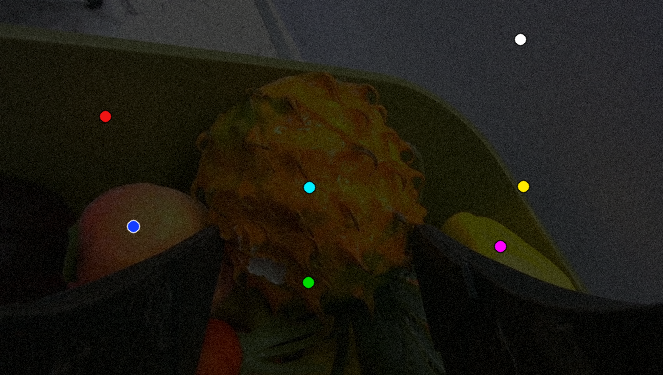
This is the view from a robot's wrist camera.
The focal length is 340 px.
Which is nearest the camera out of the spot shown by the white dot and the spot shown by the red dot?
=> The spot shown by the red dot
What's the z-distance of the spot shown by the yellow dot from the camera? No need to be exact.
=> 0.26 metres
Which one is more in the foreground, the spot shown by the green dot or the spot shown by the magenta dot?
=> The spot shown by the green dot
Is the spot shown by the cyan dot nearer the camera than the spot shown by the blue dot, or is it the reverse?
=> The spot shown by the cyan dot
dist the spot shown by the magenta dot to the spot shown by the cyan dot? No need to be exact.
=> 0.13 metres
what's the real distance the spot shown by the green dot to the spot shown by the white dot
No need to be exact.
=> 0.24 metres
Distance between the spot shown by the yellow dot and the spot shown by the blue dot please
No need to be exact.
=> 0.26 metres
